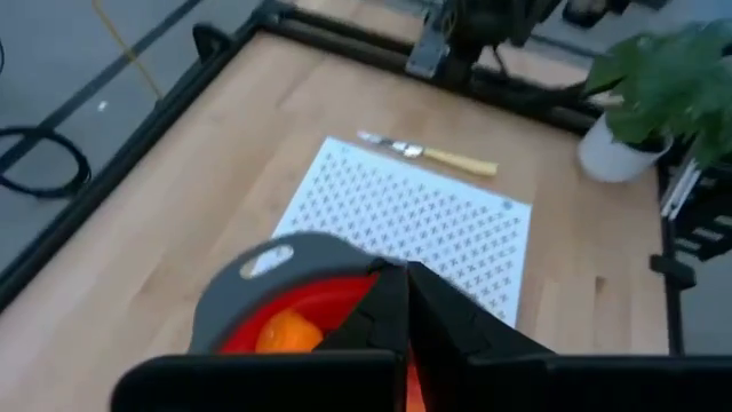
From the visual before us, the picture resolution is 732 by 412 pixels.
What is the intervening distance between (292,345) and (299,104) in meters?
0.465

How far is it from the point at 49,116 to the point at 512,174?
209.8 cm

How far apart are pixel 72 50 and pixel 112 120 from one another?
0.556 m

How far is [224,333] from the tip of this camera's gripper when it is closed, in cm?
14.1

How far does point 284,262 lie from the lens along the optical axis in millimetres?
225

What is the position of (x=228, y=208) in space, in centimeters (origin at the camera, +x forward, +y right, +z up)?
(48.8, -18.6, 0.1)

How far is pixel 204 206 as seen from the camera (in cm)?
48.6

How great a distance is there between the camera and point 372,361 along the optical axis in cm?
3.6

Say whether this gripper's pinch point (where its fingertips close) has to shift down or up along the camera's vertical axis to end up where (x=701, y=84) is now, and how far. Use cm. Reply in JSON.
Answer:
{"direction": "up", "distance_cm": 15.1}

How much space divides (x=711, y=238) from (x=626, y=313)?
1.292ft

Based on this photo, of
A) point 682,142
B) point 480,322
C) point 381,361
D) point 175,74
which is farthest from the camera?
point 175,74

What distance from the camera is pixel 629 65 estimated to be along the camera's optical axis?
1.408 ft

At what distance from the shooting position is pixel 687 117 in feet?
1.274

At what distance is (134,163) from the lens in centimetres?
50.4

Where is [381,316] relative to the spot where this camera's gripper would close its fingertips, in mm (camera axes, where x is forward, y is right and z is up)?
(-38, -8, -2)

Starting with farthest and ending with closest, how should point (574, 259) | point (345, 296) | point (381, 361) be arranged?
point (574, 259) > point (345, 296) > point (381, 361)

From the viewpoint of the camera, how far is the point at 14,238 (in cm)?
137.0

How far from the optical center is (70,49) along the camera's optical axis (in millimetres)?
1929

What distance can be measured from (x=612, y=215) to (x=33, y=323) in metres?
0.746

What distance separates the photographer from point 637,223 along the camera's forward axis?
1.775ft

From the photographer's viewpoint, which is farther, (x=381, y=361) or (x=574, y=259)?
(x=574, y=259)

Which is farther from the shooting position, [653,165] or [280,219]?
[653,165]

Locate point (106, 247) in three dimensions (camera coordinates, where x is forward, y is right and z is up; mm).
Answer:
(443, -317, -46)

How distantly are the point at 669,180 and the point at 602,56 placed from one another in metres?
0.264

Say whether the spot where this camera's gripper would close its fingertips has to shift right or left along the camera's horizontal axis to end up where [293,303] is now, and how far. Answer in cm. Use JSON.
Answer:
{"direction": "left", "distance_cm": 5.7}

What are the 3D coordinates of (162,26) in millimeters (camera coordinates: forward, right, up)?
(2054, -1154, 1024)
